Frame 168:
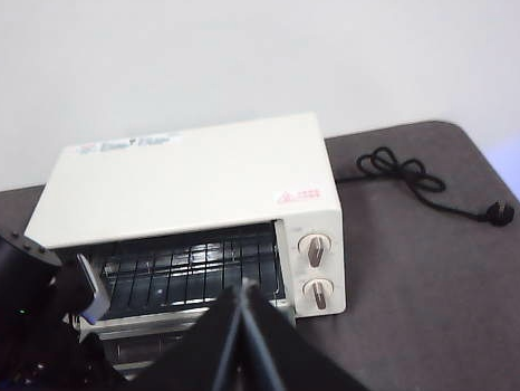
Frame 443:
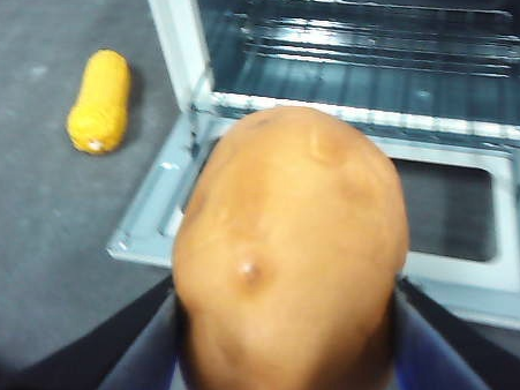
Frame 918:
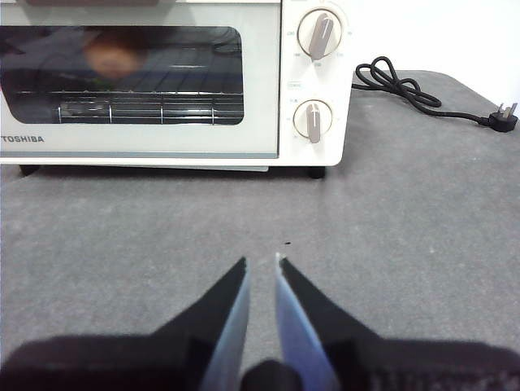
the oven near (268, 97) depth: 34 cm
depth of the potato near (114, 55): 32 cm
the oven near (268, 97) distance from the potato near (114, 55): 14 cm
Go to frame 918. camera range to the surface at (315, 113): 34 cm
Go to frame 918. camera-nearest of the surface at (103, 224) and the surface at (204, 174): the surface at (103, 224)
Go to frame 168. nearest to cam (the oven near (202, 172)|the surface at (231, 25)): the oven near (202, 172)
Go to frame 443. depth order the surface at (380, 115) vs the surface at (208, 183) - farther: the surface at (380, 115)
